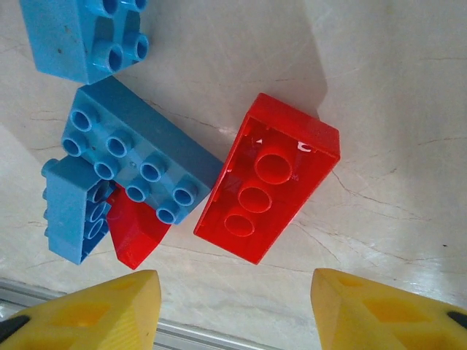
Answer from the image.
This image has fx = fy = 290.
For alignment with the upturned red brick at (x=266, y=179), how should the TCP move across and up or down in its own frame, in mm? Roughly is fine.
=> You'd move 11 millimetres right and 28 millimetres up.
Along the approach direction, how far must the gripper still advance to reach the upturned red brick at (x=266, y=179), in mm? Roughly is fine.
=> Approx. 21 millimetres.
